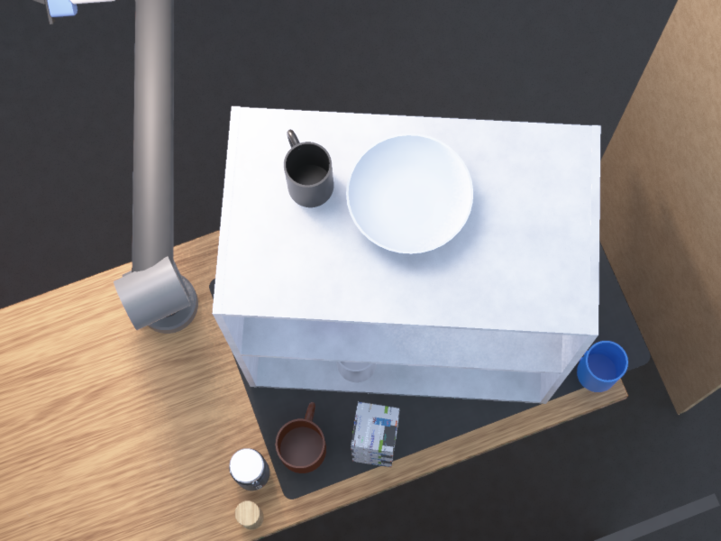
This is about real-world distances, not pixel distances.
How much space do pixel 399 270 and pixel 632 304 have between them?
143.3 centimetres

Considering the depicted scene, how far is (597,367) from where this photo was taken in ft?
7.48

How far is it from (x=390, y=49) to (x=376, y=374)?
4.142ft

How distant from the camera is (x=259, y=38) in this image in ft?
10.82

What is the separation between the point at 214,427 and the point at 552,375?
1.990 ft

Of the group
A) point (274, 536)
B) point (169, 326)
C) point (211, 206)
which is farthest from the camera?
point (211, 206)

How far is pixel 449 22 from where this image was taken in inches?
130.10

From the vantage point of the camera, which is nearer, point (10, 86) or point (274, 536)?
point (274, 536)

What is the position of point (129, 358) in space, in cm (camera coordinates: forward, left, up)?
(229.9, 41.5, -15.8)

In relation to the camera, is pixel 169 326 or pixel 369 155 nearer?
pixel 369 155

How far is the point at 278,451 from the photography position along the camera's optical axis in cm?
219.7

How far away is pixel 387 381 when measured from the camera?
2270 millimetres

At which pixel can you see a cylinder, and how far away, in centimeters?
[249,515], 213.6 centimeters

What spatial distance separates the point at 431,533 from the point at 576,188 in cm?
137.5

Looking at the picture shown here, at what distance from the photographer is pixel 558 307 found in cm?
174.8

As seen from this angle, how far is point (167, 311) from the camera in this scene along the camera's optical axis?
75.46 inches

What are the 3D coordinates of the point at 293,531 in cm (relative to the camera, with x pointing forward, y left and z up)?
(296.1, 15.5, -60.4)

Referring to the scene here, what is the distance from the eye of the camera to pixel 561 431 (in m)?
3.02
